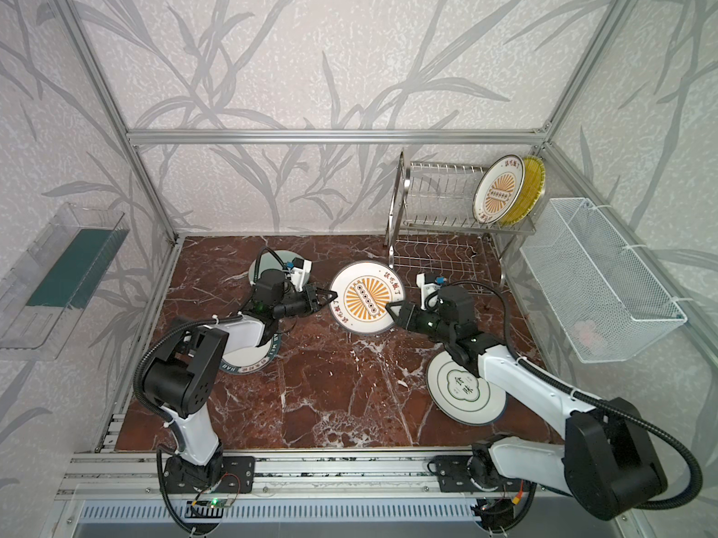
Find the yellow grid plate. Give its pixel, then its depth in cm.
(535, 174), 80.7 cm
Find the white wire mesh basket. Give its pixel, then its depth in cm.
(622, 315), 61.2 cm
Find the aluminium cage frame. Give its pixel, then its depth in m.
(133, 137), 0.961 m
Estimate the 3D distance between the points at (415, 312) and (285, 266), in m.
0.338
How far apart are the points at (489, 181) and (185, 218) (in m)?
0.999
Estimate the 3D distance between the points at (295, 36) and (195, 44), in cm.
24.1
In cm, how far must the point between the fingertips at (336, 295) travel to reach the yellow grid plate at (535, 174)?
56.3
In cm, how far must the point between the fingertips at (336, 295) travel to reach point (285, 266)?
15.4
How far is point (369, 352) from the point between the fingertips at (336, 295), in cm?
20.1
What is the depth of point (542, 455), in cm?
52.2
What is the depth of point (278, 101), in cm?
91.4
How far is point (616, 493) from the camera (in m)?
0.409
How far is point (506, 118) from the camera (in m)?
0.955
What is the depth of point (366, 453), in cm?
79.4
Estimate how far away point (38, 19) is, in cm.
69.0
